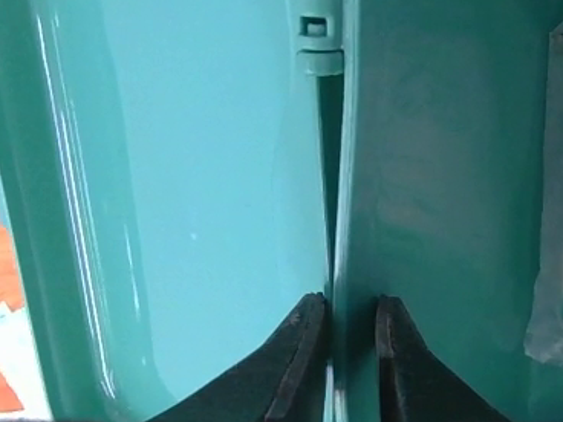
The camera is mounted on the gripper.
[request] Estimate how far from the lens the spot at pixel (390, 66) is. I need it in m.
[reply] Roughly 0.135m
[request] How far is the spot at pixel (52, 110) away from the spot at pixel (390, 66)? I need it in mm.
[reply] Roughly 155mm
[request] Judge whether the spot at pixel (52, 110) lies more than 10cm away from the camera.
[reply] Yes
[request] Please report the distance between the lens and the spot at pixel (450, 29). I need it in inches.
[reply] Roughly 6.0in
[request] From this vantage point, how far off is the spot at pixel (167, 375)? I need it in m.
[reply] Roughly 0.265m
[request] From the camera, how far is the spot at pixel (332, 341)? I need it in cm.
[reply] Roughly 13.8cm
